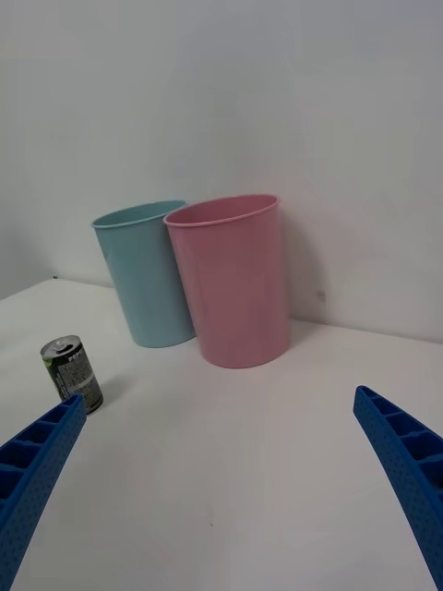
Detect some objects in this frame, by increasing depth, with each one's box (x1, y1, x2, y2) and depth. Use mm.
1. pink trash bin: [164, 195, 290, 368], 457 mm
2. black soda can: [41, 335, 103, 414], 459 mm
3. light blue trash bin: [92, 200, 195, 347], 556 mm

